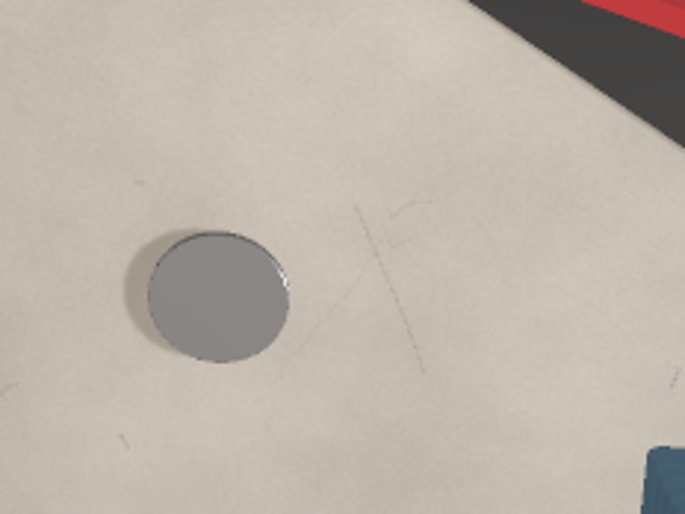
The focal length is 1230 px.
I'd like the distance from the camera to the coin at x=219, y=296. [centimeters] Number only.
20.6
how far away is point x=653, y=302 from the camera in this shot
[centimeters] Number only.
20.8
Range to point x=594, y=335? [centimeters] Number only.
21.1
